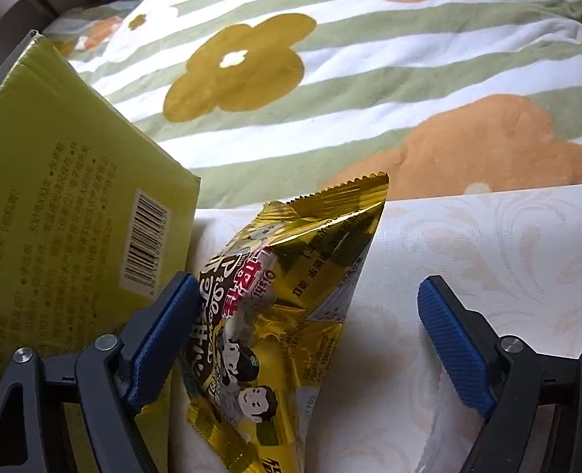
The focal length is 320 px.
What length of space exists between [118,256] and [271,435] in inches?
3.46

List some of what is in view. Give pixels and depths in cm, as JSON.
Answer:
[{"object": "cream floral cloth", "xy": [520, 249], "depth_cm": 10.7}, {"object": "gold snack bag", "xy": [278, 323], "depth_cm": 8.7}, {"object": "striped flower quilt", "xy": [362, 44], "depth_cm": 41.8}, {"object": "green carton", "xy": [46, 207], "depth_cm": 8.7}]

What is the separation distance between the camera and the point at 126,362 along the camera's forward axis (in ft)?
0.226

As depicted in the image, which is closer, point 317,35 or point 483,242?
point 483,242

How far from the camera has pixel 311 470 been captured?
0.109 meters

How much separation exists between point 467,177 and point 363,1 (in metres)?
0.402

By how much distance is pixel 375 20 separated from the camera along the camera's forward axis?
16.64 inches

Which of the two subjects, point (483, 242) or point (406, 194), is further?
point (406, 194)

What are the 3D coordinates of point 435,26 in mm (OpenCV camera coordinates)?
(220, -313, 381)

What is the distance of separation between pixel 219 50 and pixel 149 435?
1.944ft

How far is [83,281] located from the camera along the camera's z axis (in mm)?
102

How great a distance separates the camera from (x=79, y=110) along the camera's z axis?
0.324 feet

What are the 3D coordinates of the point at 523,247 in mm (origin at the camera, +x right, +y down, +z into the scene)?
(93, 8, 106)

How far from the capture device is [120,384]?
0.215 feet

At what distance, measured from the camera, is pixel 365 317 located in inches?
4.86

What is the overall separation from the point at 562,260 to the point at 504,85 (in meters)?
0.286

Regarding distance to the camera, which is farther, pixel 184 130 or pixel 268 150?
pixel 184 130

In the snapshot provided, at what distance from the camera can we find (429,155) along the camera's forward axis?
0.280m
